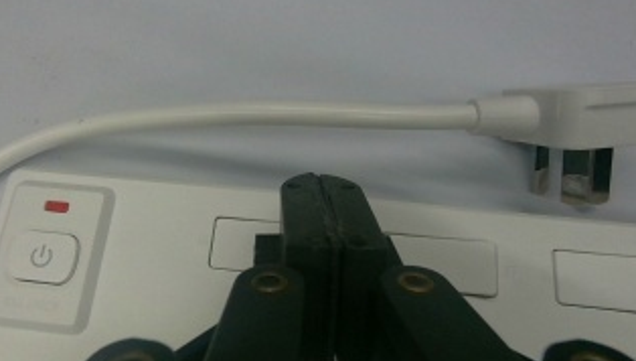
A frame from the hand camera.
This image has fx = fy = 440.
Prompt: How far away does the spot at pixel (383, 25) sit from the point where this was shot?
Response: 0.168 m

Prompt: How far away does the spot at pixel (387, 120) sit from the point where this was shot?
Response: 0.126 m

Prompt: How far away does the spot at pixel (213, 110) sit from the point where this was shot?
Response: 0.127 m

